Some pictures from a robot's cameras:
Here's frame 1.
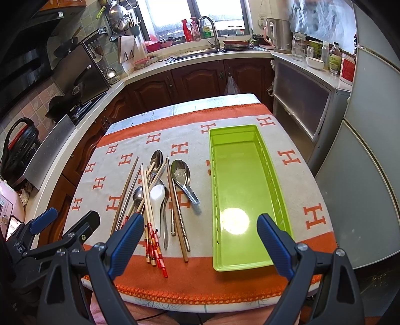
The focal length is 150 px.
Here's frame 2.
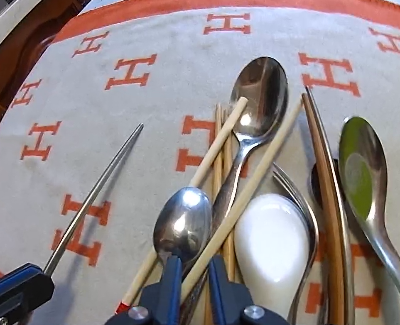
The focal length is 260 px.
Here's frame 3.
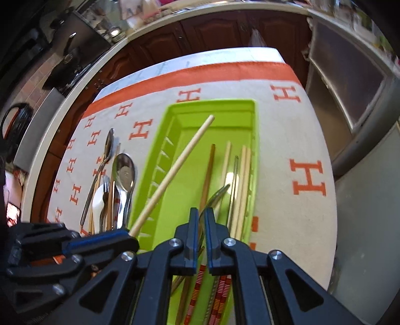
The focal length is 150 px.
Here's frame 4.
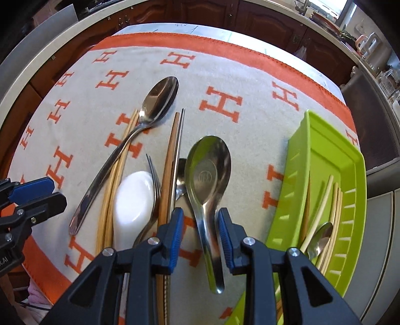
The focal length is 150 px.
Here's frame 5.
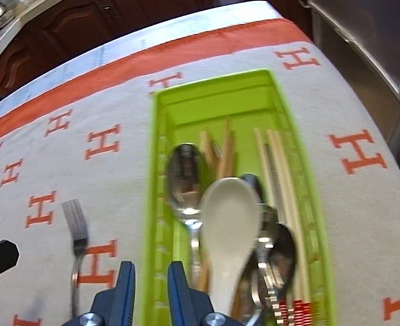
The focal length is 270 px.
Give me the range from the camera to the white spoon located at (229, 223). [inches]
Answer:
around 7 inches
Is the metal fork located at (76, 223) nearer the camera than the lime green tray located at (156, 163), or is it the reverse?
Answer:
the lime green tray
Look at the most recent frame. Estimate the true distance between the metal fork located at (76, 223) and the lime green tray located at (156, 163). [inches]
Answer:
around 4 inches
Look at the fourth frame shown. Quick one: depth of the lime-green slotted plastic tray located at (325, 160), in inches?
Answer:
around 6 inches
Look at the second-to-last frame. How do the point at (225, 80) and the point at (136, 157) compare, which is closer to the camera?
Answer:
the point at (136, 157)
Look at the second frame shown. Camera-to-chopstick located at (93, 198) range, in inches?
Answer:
around 6 inches
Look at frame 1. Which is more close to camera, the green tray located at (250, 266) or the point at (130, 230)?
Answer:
the point at (130, 230)
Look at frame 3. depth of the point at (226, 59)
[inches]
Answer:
around 12 inches
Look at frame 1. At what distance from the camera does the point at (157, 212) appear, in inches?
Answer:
around 11 inches
